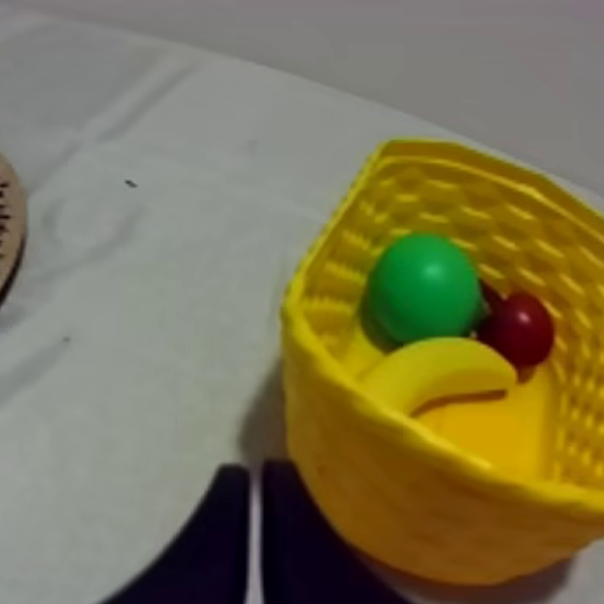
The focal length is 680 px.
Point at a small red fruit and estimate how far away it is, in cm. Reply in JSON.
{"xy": [519, 329], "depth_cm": 37.1}
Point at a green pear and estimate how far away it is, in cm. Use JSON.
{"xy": [425, 288], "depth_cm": 35.2}
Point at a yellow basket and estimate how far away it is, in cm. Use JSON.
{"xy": [498, 508], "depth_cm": 21.3}
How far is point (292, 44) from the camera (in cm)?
60.3
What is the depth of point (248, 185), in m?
0.469
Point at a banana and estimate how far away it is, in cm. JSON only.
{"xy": [437, 374], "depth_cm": 34.2}
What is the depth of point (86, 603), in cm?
24.8
